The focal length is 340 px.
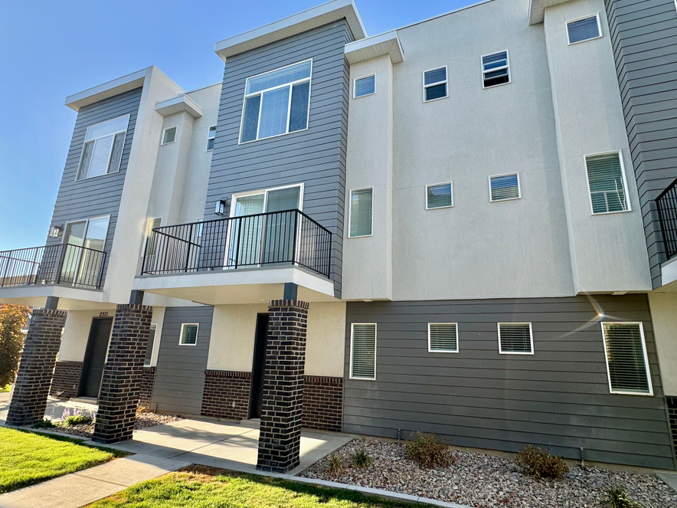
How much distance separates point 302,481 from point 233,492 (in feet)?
3.24

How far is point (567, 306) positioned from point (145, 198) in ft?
39.5

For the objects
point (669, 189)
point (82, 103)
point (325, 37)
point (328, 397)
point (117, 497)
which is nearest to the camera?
point (117, 497)

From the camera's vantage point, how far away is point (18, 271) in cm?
1032

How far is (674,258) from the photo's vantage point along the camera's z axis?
16.1 feet

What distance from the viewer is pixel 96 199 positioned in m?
11.4

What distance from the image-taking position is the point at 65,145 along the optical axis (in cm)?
1304

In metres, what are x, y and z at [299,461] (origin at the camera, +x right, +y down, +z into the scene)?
(-0.65, 3.57, 5.79)

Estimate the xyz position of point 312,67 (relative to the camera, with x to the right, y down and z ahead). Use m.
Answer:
(-0.68, -5.01, 9.40)

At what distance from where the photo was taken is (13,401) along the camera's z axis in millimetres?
8102

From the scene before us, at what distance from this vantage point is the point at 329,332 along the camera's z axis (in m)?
8.18

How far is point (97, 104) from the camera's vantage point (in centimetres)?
1273

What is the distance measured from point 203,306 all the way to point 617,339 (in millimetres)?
9906

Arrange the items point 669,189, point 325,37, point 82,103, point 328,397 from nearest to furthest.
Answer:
point 669,189
point 328,397
point 325,37
point 82,103

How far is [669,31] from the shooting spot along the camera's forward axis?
6.24 metres

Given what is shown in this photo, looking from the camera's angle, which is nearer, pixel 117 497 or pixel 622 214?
pixel 117 497

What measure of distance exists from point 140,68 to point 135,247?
6.04 meters

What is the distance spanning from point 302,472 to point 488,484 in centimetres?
284

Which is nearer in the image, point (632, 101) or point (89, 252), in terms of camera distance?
point (632, 101)

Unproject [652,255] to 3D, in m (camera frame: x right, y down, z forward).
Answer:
(5.39, 0.03, 5.59)

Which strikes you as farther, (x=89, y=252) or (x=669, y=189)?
(x=89, y=252)

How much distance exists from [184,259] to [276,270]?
3961 mm

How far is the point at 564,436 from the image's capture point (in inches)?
226
